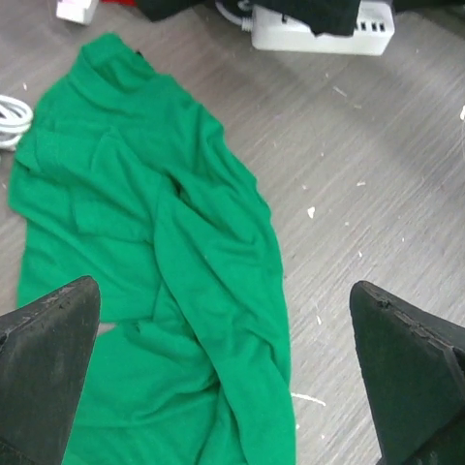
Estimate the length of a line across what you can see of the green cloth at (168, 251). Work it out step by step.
Actual size ≈ 22.5 cm
Endpoints: (21, 265), (276, 242)
Size in pixels = √((276 - 21)² + (265 - 242)²) = 256 px
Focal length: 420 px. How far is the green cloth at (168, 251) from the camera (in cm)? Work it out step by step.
Distance = focal length × actual size / size in pixels = 420 × 22.5 / 256 = 36.9 cm
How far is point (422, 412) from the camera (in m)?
0.092
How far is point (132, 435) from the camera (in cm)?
33.1
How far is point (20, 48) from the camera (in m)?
0.443
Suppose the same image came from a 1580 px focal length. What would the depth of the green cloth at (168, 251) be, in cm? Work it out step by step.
Distance = focal length × actual size / size in pixels = 1580 × 22.5 / 256 = 138.9 cm
